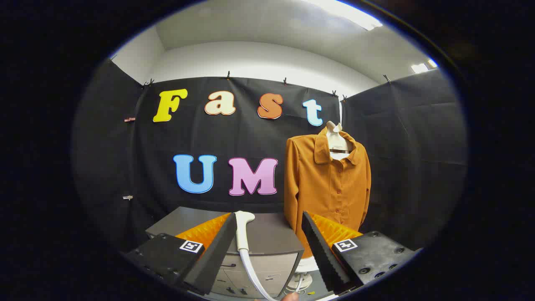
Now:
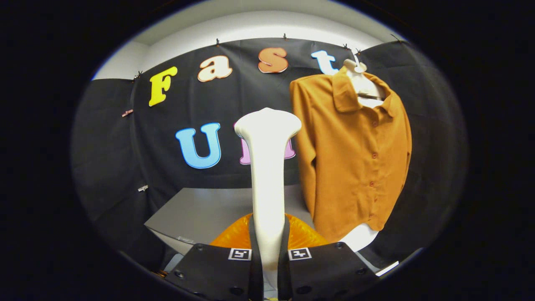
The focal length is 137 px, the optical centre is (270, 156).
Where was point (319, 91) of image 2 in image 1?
[305, 149]
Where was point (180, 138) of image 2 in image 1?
[177, 162]
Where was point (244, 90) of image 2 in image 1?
[242, 131]
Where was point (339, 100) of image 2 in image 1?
[317, 155]
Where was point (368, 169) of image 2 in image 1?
[334, 200]
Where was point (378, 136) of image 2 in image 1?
[342, 178]
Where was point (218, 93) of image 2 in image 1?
[219, 128]
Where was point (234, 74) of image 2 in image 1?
[236, 114]
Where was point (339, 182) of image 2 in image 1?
[313, 209]
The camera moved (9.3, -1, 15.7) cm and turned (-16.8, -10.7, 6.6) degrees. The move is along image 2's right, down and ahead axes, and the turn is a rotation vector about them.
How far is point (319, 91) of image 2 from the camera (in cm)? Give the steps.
In image 1: (305, 149)
Lens distortion: too large to triangulate
Depth by eye ≈ 29.3 cm
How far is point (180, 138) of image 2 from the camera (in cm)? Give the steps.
In image 1: (177, 162)
Lens distortion: too large to triangulate
Depth by eye ≈ 77.8 cm
